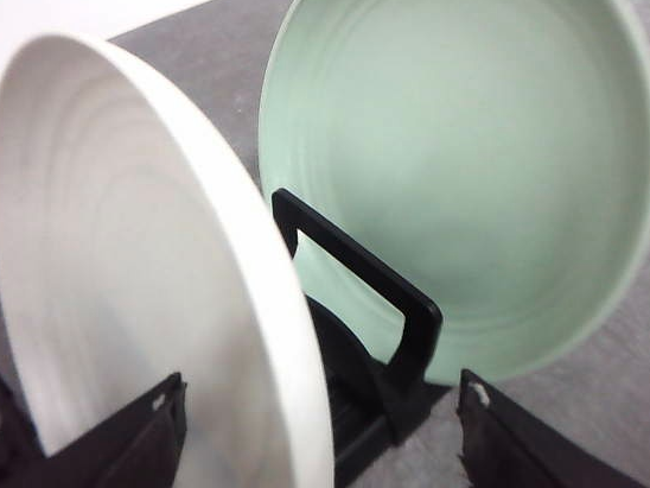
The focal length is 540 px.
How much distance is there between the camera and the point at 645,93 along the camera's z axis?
179mm

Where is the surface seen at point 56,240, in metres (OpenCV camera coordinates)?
(-0.117, -0.001, 0.236)

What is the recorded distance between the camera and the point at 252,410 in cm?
15.9

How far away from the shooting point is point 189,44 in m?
0.53

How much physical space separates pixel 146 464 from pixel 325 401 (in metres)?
0.04

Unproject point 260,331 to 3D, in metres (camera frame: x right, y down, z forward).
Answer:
(-0.012, 0.016, 0.096)

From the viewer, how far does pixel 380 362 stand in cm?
26.4

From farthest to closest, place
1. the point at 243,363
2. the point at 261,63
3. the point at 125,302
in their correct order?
the point at 261,63 → the point at 125,302 → the point at 243,363

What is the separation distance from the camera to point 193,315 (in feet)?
0.58

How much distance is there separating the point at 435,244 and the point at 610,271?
0.08 meters

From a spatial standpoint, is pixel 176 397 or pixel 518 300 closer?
pixel 176 397

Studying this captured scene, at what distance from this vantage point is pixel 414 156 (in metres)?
0.27

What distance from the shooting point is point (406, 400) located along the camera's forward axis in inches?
9.78

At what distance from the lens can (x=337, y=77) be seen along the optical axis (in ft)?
0.93

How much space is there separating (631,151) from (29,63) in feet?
0.68

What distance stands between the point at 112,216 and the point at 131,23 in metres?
0.43

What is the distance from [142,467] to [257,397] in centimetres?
5.9

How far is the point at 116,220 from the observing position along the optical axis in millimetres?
205

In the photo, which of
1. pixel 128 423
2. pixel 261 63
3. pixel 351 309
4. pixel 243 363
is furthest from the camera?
pixel 261 63

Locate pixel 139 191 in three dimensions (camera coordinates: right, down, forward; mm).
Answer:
(-65, -18, 189)

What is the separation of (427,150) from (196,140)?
0.17 metres

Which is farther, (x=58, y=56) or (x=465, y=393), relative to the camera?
(x=58, y=56)

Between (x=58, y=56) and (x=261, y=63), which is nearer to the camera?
(x=58, y=56)
